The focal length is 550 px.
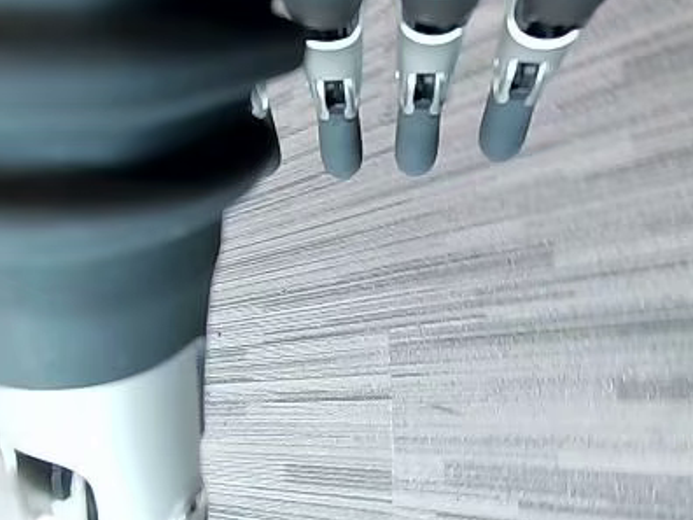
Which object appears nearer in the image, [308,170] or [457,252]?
[457,252]

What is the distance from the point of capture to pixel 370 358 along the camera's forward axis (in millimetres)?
815

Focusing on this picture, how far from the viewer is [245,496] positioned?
0.911m

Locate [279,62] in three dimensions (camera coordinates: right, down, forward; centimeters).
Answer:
(-0.7, -2.0, 5.7)

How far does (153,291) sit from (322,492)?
0.843m

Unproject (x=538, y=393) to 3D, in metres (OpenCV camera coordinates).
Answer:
(0.225, 0.159, 0.669)

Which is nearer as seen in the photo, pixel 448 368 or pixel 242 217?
pixel 448 368

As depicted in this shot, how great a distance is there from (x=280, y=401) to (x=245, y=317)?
0.169 metres

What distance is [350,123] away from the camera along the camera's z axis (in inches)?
6.27

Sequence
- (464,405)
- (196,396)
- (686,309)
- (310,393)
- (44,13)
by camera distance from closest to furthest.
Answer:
(44,13)
(196,396)
(686,309)
(464,405)
(310,393)

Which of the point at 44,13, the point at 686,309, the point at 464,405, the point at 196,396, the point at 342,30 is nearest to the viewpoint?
the point at 44,13

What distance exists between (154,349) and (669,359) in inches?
25.65

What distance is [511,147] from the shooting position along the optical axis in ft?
0.607

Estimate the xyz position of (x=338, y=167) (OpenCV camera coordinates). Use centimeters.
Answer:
(-0.3, -3.0, 18.4)

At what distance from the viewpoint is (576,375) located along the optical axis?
64.8 centimetres

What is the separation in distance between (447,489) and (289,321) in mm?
359

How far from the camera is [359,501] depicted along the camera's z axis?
78.8cm

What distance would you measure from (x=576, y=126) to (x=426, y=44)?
62.6 centimetres

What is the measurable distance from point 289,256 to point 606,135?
0.500 m

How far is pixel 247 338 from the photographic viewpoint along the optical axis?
38.25 inches

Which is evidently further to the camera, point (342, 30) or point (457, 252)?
point (457, 252)

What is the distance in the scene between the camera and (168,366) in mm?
66

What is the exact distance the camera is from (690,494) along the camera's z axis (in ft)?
1.878
